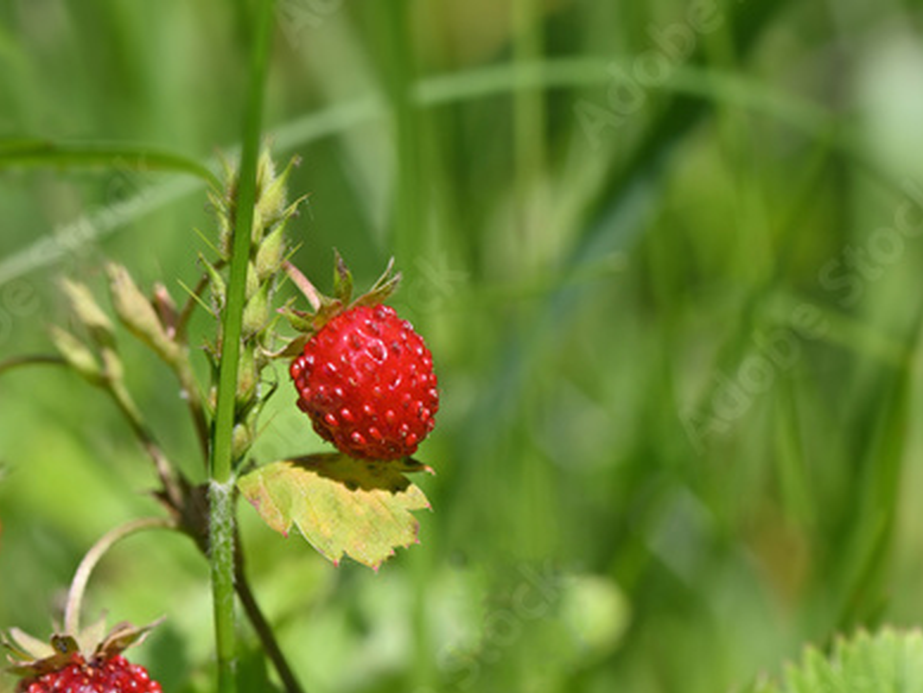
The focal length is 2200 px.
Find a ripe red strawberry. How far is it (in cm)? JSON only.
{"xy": [361, 369], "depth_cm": 14.9}
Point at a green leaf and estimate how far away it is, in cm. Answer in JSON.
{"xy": [340, 504], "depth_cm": 15.1}
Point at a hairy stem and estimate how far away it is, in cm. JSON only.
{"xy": [293, 687], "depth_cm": 16.3}
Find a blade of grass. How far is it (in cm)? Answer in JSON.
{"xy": [456, 93], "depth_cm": 23.7}
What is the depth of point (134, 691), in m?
0.15
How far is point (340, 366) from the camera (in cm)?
15.0
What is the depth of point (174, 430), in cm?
26.5
